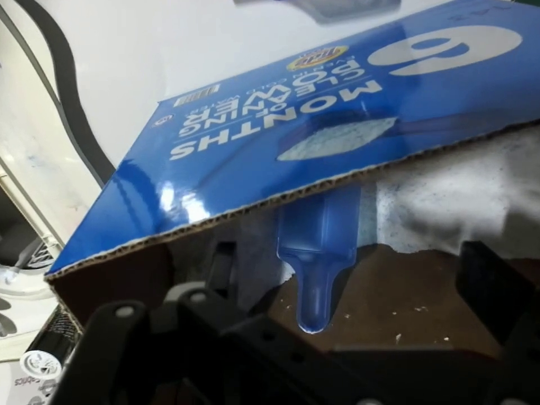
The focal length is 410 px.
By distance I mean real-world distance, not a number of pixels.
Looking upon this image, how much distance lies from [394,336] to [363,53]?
191 mm

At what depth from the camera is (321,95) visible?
230mm

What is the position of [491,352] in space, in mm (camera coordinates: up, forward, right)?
(-90, 244, 132)

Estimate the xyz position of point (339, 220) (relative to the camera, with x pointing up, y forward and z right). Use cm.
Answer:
(-1.4, 30.7, 5.2)

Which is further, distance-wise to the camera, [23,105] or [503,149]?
[23,105]

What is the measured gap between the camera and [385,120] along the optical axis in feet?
0.580

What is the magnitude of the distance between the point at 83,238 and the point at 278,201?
0.299 ft

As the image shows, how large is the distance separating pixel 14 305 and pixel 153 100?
12.49 inches

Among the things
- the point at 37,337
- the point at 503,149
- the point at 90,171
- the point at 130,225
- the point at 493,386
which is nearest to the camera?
the point at 493,386

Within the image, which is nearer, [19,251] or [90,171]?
[90,171]

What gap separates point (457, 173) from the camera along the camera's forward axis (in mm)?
311

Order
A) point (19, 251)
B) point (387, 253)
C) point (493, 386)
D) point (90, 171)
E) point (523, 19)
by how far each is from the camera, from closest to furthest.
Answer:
1. point (493, 386)
2. point (523, 19)
3. point (387, 253)
4. point (90, 171)
5. point (19, 251)

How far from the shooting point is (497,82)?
0.175m

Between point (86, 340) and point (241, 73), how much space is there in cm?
30.4

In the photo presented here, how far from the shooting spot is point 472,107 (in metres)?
0.161

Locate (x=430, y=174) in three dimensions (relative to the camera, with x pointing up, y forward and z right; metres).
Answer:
(0.022, 0.324, 0.126)

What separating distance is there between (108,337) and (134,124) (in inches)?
12.69

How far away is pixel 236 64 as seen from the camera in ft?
1.199

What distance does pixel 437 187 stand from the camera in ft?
1.057

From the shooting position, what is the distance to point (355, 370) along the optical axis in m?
0.087

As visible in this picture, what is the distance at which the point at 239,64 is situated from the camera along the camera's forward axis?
0.365m

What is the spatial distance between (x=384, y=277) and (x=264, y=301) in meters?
0.098

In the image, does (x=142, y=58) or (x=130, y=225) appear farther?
(x=142, y=58)
